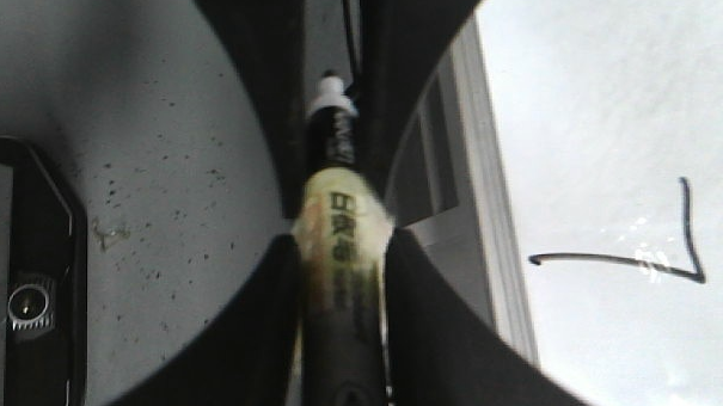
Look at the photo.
To be aimed dead at the whiteboard at pixel (601, 11), I should move in my camera view up.
